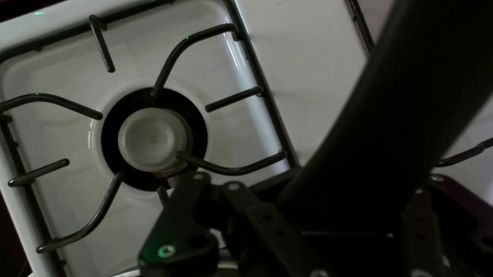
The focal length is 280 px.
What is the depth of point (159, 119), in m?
0.265
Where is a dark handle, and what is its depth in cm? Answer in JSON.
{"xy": [400, 104], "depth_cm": 7.0}
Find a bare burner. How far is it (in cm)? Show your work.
Location: (154, 139)
Endpoints: (144, 171), (169, 109)
Span in the image = √((169 − 144)² + (171 − 109)²) = 67 px
True span ≈ 6.3 cm
Depth = focal length × true span / span in the image = 280 × 6.3 / 67 = 26.3 cm
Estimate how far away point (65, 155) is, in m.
0.271
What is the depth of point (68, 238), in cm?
22.1
